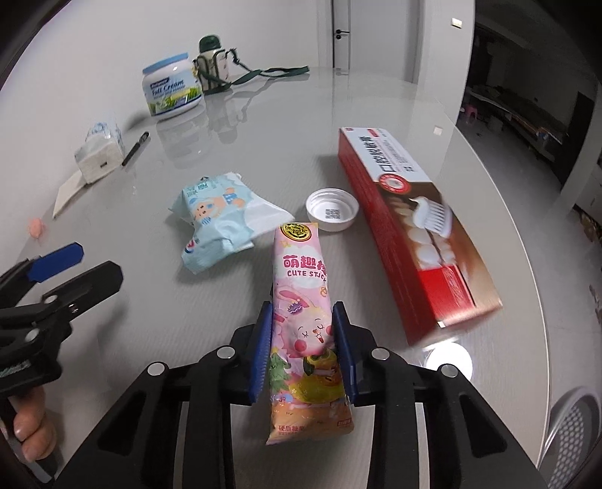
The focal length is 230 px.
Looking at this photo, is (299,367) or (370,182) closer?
(299,367)

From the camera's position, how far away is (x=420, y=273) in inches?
4.18

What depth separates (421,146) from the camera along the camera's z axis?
263 mm

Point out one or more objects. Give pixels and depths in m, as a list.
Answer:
- red toothpaste box (414, 226): 0.125 m
- blue wipes packet (218, 222): 0.133 m
- pink candy-stick wrapper (303, 301): 0.110 m
- white bottle cap (331, 211): 0.180 m

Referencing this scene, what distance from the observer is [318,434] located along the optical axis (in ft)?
0.252

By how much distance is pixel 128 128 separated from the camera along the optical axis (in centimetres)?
47.7

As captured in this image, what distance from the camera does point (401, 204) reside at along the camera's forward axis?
0.136 metres

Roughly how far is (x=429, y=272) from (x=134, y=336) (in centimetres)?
19.5

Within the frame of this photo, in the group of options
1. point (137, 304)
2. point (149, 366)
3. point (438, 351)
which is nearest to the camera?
point (149, 366)

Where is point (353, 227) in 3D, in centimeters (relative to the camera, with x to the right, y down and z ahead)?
(4.0, -2.2, 17.5)

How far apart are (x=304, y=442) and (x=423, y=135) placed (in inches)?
15.44

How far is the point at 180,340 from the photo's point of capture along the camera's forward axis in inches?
5.04

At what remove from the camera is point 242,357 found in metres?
0.078

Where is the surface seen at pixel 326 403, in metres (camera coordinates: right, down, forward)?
(0.010, 0.063, 0.084)

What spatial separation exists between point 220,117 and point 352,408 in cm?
46.6

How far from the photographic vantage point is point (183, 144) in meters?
0.303

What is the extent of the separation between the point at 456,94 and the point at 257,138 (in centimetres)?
211.8

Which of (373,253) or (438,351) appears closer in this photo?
(438,351)
